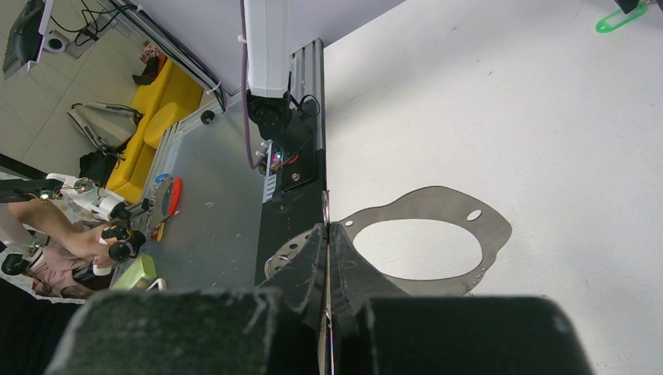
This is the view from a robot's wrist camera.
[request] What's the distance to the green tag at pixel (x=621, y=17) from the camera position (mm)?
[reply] 400 mm
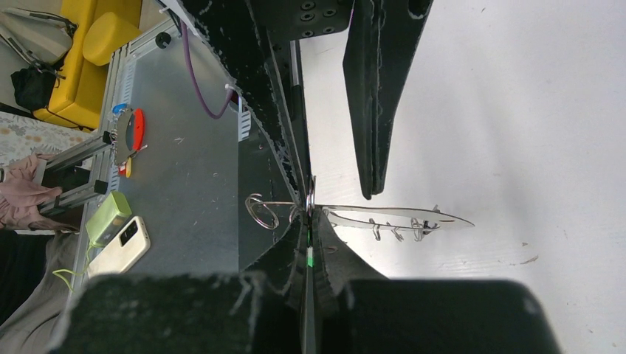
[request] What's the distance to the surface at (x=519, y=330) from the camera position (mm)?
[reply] 30 mm
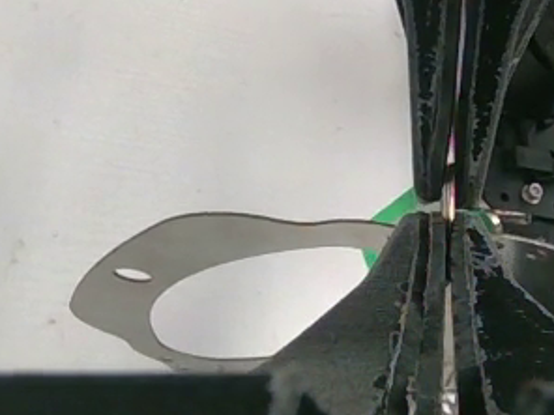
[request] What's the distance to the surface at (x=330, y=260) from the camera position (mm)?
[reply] 470 mm
